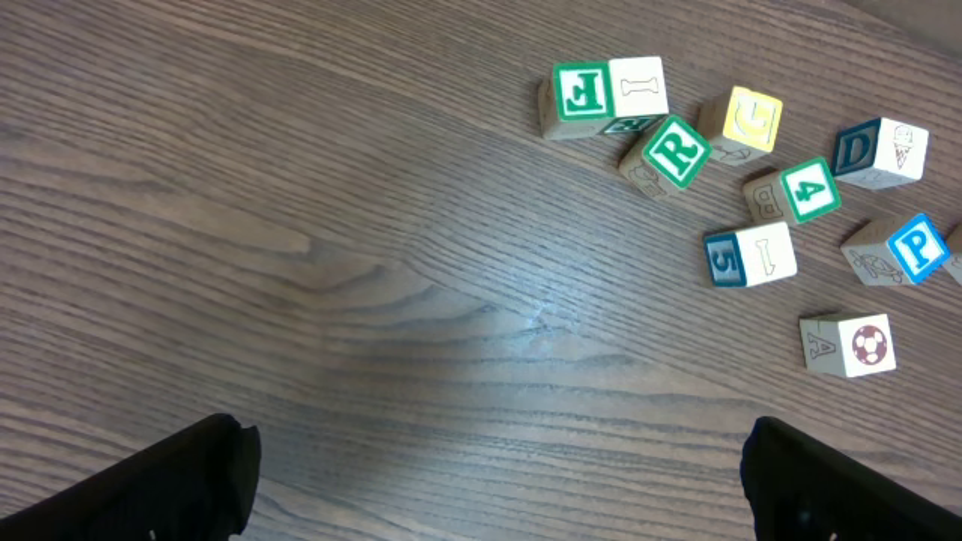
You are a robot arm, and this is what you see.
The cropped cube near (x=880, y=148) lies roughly 29.9 cm from the fingertips.
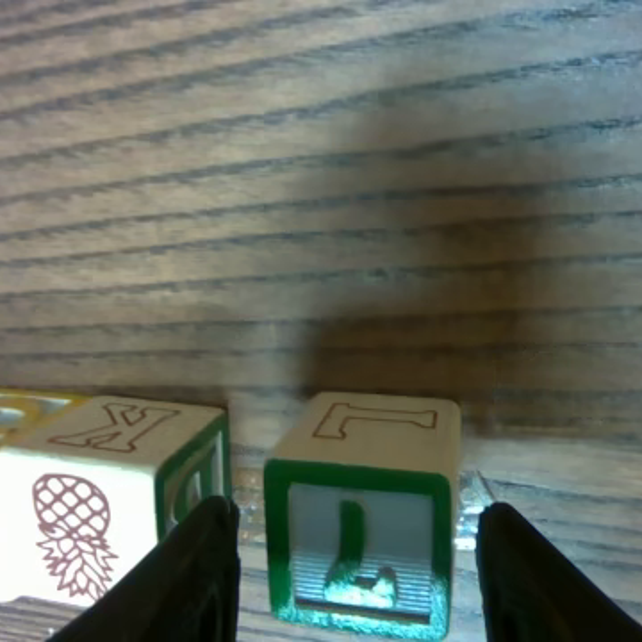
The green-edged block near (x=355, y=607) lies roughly 1.3 cm from the fingertips.
